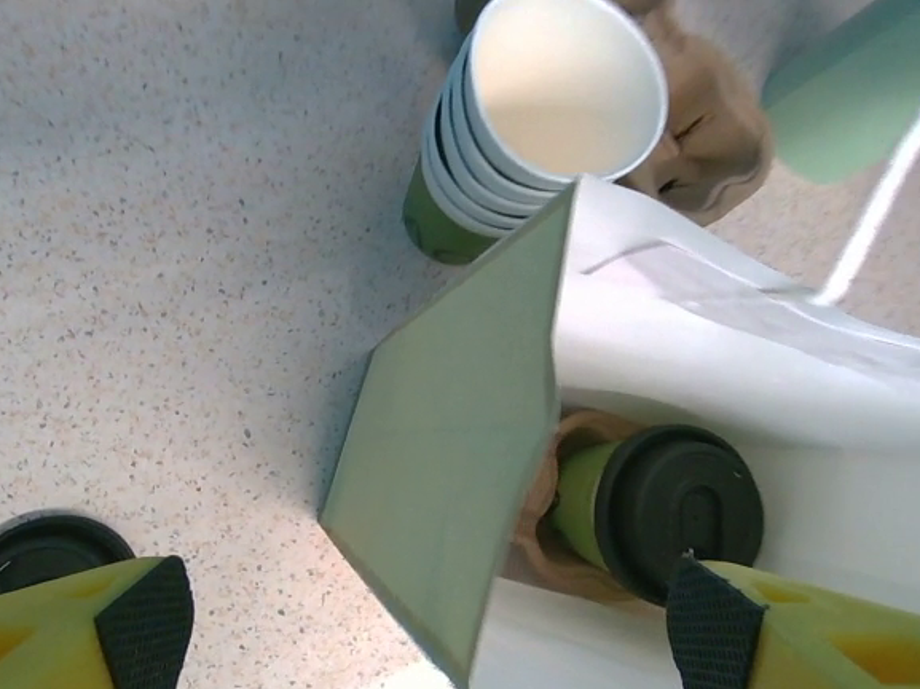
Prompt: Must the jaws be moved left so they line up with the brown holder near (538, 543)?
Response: no

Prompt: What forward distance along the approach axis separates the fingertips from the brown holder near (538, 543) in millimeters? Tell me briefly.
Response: Approximately 206 mm.

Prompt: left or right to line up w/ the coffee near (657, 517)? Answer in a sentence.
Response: The answer is right.

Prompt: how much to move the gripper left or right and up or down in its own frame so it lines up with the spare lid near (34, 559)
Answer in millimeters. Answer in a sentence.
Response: Move 203 mm left and 161 mm down.

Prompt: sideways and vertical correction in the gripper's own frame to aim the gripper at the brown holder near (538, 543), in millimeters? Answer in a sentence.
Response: It's 63 mm right and 183 mm down.

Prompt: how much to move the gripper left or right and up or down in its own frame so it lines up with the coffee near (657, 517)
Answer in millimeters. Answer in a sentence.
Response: You'd move 105 mm right and 119 mm down.

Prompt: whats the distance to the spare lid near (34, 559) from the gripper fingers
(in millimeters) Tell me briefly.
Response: roughly 307 mm

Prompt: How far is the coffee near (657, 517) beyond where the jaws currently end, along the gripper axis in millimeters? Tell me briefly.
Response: About 155 mm, forward only.

